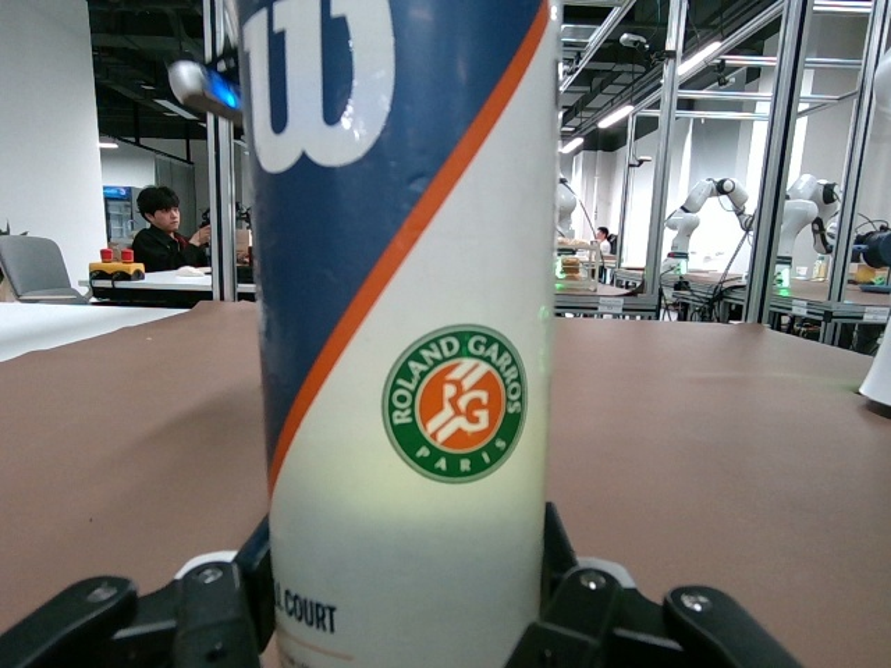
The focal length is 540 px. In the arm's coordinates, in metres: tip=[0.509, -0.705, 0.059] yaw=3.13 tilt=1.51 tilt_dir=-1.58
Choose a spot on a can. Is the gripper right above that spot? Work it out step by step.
Can: pixel (400, 118)
Spot straight below the gripper: below the picture
Error right in the picture ≈ 0.000 m
Error up in the picture ≈ -0.063 m, ignoring height (the point only appears above the landing spot because of the viewpoint)
Picture right, in the arm's axes = (cos(yaw), sin(yaw)) = (cos(3.13), sin(3.13)) = (-1.000, 0.012)
Picture up, in the arm's axes = (-sin(yaw), cos(yaw)) = (-0.012, -1.000)
Move = error right × picture right + error up × picture up = 0.000 × (-1.000, 0.012) + (-0.063) × (-0.012, -1.000) = (0.001, 0.063) m
Goal = tip + move = (0.509, -0.705) + (0.001, 0.063) = (0.510, -0.642) m
Length of the move = √(0.001² + 0.063²) = 0.063 m
Lined up (within 0.02 m)? 0.063 ≥ 0.02, so no
